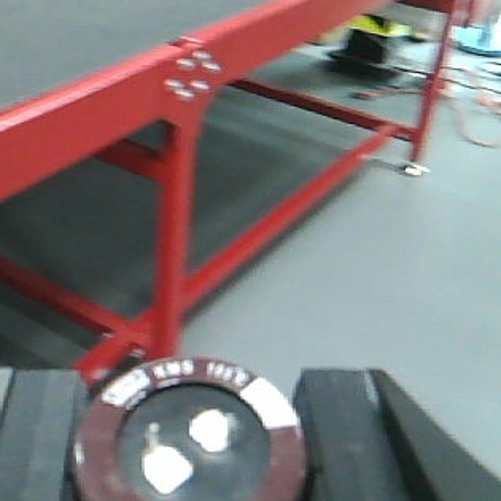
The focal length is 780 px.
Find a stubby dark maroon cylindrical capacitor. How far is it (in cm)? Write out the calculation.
Location: (186, 449)
Edge pixels: (77, 489), (302, 489)
Span in the image = 302 − 77 = 225 px
Real span ≈ 2.7 cm
Distance = focal length × real span ÷ span in the image = 780 × 2.7 ÷ 225 = 9.4 cm
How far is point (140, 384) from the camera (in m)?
0.107
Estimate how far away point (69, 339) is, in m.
1.629
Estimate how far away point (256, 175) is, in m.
2.259
